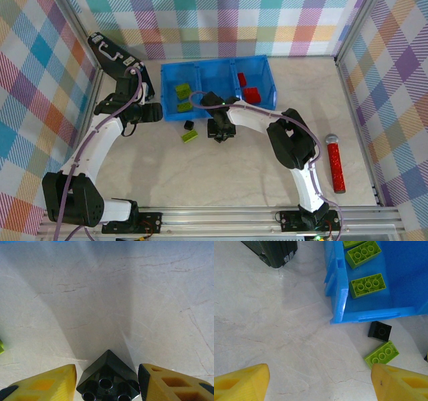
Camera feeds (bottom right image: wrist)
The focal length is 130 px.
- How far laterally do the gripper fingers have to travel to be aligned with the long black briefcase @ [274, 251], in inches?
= left 2.7
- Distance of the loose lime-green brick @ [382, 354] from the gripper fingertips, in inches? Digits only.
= 8.0
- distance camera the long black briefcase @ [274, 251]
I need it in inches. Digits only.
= 7.8
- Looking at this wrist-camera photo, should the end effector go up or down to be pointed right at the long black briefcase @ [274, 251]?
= up
